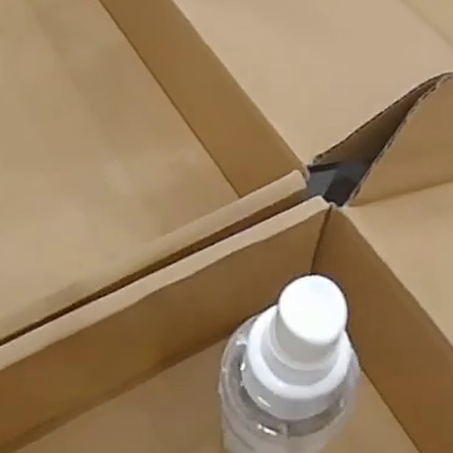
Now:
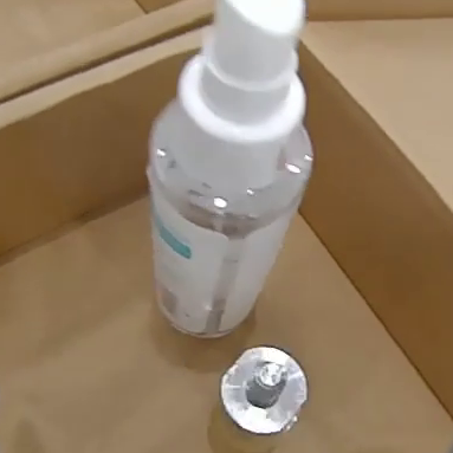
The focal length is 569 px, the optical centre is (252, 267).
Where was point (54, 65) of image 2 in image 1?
[140, 258]
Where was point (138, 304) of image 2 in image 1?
[207, 450]
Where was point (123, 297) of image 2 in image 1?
[193, 442]
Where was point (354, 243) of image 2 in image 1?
[404, 398]
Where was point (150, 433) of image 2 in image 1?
out of view
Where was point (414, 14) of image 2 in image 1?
out of view
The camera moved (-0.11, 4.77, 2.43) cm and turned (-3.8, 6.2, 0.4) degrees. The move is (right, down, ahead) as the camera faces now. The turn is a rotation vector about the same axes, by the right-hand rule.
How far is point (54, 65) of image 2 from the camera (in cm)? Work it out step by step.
Match in image 1: (140, 258)
Lens distortion: small
Without the rotation = (140, 258) rotated by (3.8, -6.2, -0.4) degrees = (74, 220)
Disparity in y = 220 − 65 = 155 px
Pixels from centre = 220 − 267 = -47 px
Depth = (focal length × move down − pixels from centre × move ahead) ÷ disparity = (569 × 4.77 − (-47) × 2.43) ÷ 155 = (2714.13 − (-114.21)) ÷ 155 = 2828.34 ÷ 155 = 18.2 cm
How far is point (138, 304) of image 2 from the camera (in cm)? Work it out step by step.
Match in image 1: (207, 450)
Lens distortion: small
Without the rotation = (207, 450) rotated by (3.8, -6.2, -0.4) degrees = (147, 412)
Disparity in y = 412 − 304 = 108 px
Pixels from centre = 412 − 267 = 145 px
Depth = (focal length × move down − pixels from centre × move ahead) ÷ disparity = (569 × 4.77 − 145 × 2.43) ÷ 108 = (2714.13 − 352.35) ÷ 108 = 2361.78 ÷ 108 = 21.9 cm
